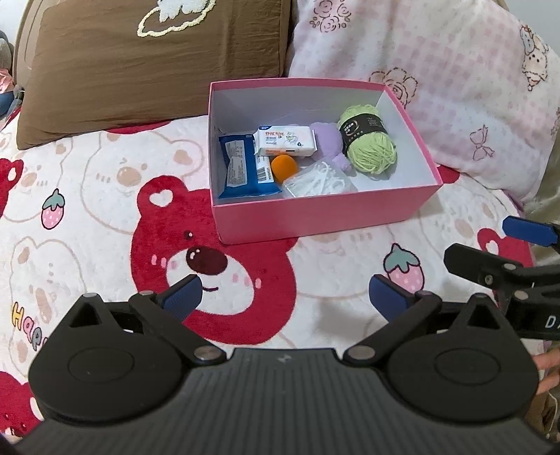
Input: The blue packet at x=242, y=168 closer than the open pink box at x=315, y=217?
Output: no
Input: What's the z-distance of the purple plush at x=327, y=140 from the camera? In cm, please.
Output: 38.5 cm
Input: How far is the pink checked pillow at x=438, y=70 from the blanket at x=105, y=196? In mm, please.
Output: 590 mm
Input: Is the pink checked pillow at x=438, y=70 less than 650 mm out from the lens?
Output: yes
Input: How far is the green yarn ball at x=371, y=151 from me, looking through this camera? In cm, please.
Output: 35.6 cm
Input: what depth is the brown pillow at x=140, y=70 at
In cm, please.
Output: 34.4 cm
